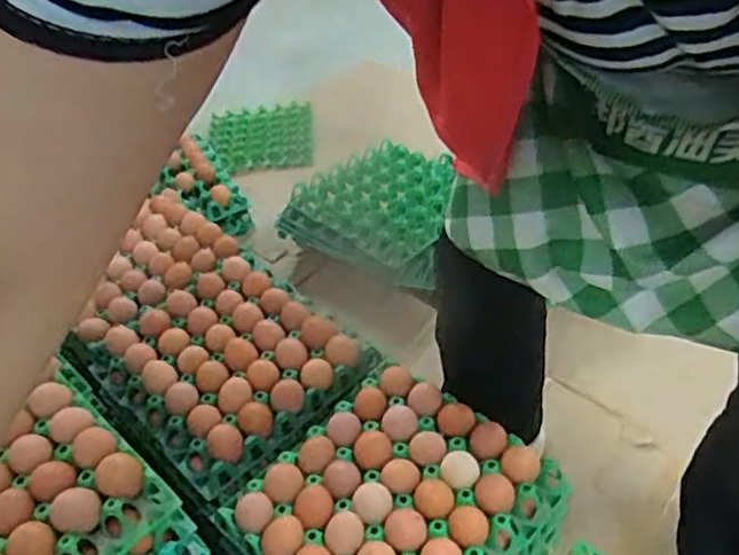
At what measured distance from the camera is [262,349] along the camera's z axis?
2.968 feet

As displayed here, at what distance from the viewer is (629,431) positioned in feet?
3.367

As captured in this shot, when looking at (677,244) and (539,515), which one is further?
(539,515)

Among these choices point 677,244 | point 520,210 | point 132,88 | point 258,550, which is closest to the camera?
point 132,88

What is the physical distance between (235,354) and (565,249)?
456 millimetres

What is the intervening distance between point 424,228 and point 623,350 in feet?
1.392

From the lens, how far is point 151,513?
69.0cm

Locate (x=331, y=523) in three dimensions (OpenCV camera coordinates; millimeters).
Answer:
(-38, 250, 733)

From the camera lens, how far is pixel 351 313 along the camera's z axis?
125.7cm

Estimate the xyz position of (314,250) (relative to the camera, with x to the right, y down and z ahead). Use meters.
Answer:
(-0.101, -0.049, 1.321)

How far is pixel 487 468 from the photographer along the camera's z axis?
761 millimetres

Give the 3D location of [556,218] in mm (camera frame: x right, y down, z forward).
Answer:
(158, -50, 602)

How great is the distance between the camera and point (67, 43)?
239mm

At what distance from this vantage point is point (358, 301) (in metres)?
1.266

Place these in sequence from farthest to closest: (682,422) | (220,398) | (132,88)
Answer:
1. (682,422)
2. (220,398)
3. (132,88)

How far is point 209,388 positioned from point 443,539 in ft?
1.095

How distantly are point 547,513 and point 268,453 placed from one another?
0.321 m

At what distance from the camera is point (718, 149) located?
0.515 metres

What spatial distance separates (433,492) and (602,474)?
0.363m

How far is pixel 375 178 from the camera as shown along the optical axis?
132.2 centimetres

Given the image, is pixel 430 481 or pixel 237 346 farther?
pixel 237 346

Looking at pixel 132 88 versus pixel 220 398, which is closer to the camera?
pixel 132 88

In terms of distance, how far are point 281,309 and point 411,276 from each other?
1.174ft
